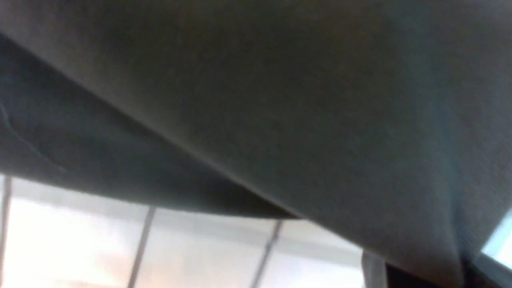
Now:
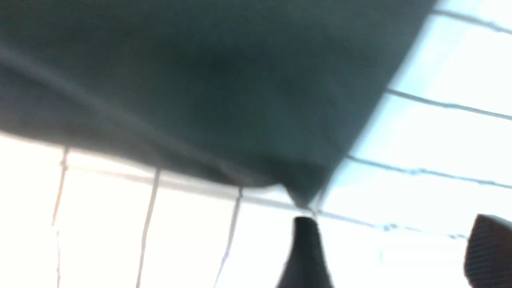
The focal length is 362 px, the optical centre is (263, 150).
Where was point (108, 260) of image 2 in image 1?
out of view
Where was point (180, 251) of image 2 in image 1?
out of view
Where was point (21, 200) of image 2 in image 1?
out of view
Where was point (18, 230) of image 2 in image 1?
out of view
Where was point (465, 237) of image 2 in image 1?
out of view
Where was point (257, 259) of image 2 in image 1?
out of view
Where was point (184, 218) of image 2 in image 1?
out of view
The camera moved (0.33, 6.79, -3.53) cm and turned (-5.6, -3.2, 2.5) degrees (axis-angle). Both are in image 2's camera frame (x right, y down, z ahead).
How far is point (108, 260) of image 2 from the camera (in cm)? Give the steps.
In image 1: out of view, so can't triangulate
Depth by eye ~ 21.7 cm
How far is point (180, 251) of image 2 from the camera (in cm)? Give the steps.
In image 1: out of view, so can't triangulate
Depth by eye ~ 21.8 cm
